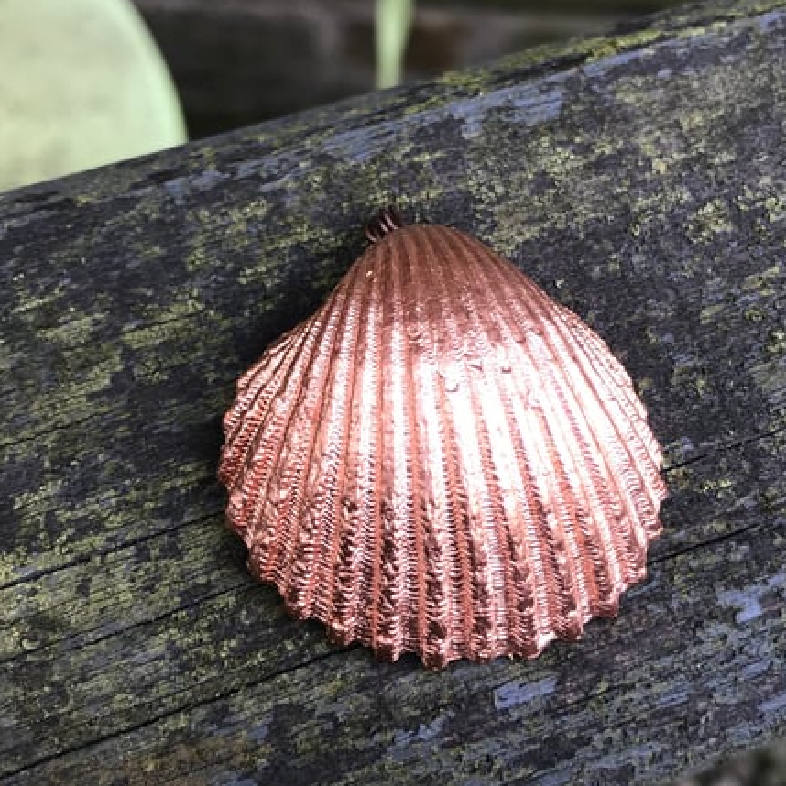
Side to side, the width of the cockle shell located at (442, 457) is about 3.8 cm.
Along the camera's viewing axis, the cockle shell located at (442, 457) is 14.2 cm out.
